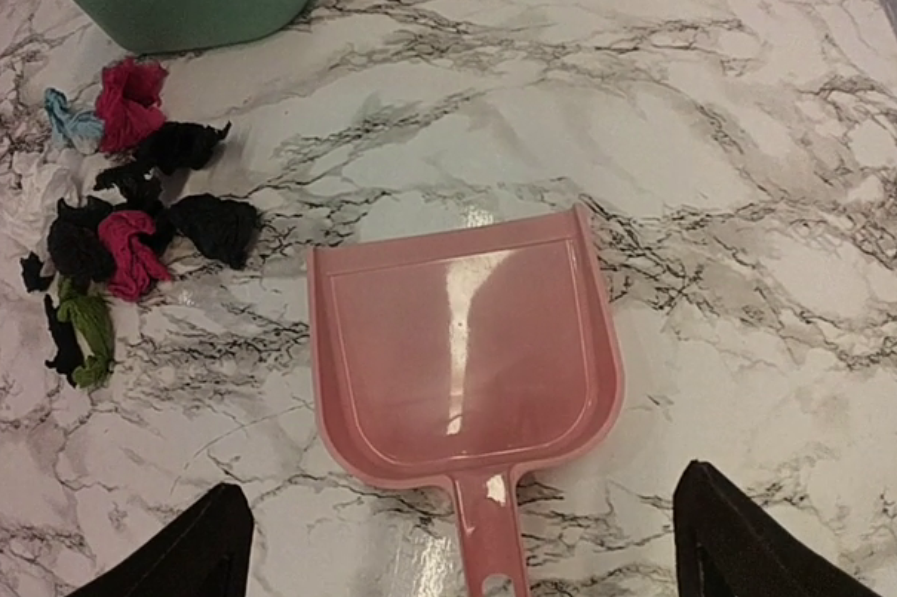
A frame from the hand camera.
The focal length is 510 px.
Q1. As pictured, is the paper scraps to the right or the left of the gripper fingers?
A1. Left.

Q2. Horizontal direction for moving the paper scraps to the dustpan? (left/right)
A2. Right.

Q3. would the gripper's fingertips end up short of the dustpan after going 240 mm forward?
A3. No.

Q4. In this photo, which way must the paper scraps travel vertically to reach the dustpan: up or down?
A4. Down.

